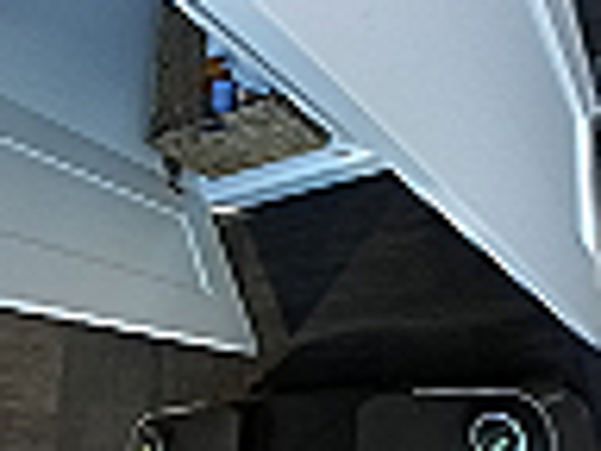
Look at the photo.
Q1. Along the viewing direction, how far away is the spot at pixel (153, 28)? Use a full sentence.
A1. From where the picture was taken, the spot at pixel (153, 28) is about 123.0 centimetres away.

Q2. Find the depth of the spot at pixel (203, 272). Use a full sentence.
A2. The camera depth at the spot at pixel (203, 272) is 109.4 centimetres.

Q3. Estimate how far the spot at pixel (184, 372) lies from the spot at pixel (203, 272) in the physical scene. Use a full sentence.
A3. Going straight from the spot at pixel (203, 272) to the spot at pixel (184, 372) covers 28.3 centimetres.

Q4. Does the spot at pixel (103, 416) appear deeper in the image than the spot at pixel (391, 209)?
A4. yep

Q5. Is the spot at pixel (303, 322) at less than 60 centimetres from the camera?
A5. nope

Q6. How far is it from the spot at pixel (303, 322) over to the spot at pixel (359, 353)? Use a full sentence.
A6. Between the spot at pixel (303, 322) and the spot at pixel (359, 353), the distance is 14.0 centimetres.

